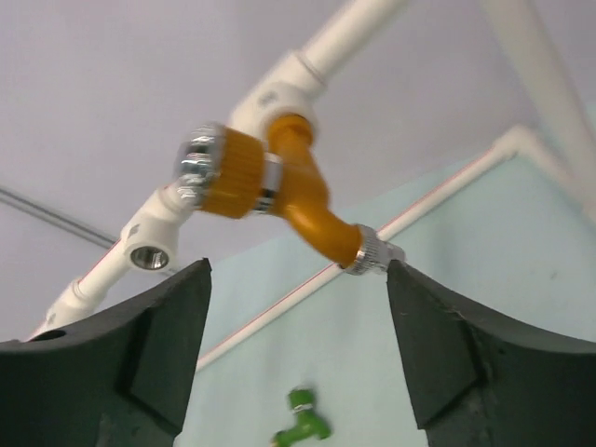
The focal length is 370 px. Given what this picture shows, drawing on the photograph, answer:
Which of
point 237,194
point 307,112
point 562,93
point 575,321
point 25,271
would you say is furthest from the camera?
point 25,271

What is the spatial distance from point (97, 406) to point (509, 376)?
2.94 inches

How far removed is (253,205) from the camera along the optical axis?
157 millimetres

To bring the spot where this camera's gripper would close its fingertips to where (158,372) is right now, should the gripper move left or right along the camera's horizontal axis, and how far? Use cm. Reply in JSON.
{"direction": "left", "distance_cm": 3.7}

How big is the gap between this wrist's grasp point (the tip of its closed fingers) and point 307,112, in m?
0.115

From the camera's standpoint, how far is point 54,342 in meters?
0.069

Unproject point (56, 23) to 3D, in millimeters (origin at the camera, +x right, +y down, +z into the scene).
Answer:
(-341, -281, 500)

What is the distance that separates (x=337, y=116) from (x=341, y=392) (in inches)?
16.83

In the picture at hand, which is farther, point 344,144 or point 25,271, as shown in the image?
point 25,271

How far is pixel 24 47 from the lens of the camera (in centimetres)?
53.8

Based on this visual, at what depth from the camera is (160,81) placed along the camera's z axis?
0.556 m

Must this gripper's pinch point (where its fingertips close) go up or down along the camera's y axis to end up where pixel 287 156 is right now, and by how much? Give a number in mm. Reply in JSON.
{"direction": "up", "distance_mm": 53}

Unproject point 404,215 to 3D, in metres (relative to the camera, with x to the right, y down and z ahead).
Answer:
(0.176, -0.018, 0.625)

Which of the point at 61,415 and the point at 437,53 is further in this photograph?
the point at 437,53

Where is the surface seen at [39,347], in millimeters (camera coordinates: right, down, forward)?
(-46, 21, 63)

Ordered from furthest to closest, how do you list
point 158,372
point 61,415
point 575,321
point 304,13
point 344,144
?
point 344,144
point 304,13
point 575,321
point 158,372
point 61,415

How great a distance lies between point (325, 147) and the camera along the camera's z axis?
63.1 cm

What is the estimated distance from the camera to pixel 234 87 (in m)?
0.548

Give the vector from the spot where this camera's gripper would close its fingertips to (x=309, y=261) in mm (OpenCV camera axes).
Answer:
(17, 57, 612)

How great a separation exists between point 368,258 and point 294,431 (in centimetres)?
48.5

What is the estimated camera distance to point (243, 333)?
0.779m

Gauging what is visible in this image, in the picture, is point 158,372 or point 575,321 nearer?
point 158,372

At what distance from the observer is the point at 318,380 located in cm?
59.7

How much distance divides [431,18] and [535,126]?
0.804ft

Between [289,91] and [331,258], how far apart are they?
0.120 metres

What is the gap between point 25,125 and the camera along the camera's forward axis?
0.680m

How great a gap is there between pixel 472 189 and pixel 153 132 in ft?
1.811
